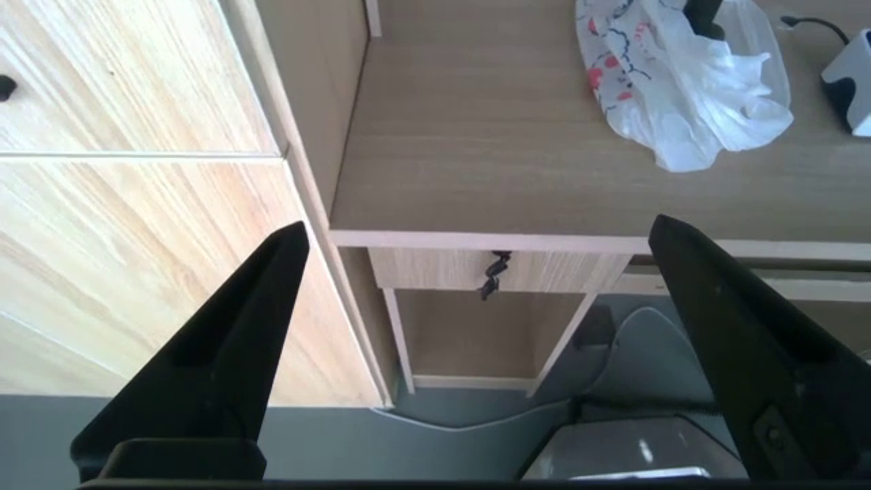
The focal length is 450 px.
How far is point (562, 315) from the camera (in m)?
0.715
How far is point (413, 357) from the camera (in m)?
0.969
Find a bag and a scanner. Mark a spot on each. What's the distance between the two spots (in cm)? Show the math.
Bag: at (681, 82), depth ≈ 41.5 cm
Scanner: at (849, 82), depth ≈ 50.7 cm
Gap across the image ≈ 24.3 cm
Depth gap = 50.7 - 41.5 = 9.2 cm
Total distance = √(gap across the image² + depth gap²) = √(24.3² + 9.2²) = 26.0 cm
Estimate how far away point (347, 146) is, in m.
0.488
